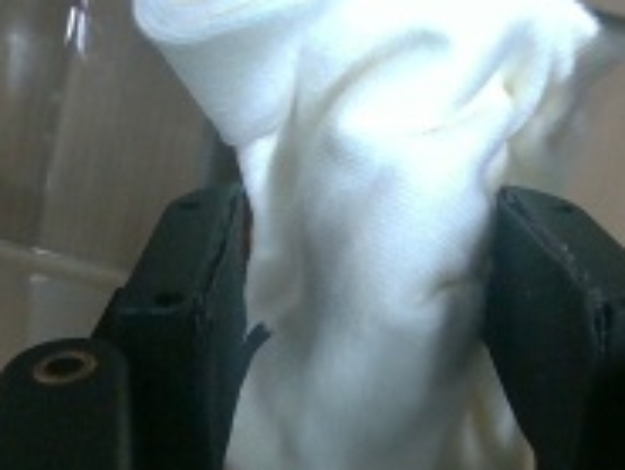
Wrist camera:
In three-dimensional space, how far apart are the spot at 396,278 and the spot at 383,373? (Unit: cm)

~1.3 cm

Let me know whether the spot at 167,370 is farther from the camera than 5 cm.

yes

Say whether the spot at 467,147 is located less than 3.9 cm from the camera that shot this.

no

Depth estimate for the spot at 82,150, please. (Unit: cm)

Estimated at 15.9 cm.

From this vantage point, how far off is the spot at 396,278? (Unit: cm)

Approximately 9.7 cm.

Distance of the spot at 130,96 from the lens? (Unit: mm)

That's 156 mm.

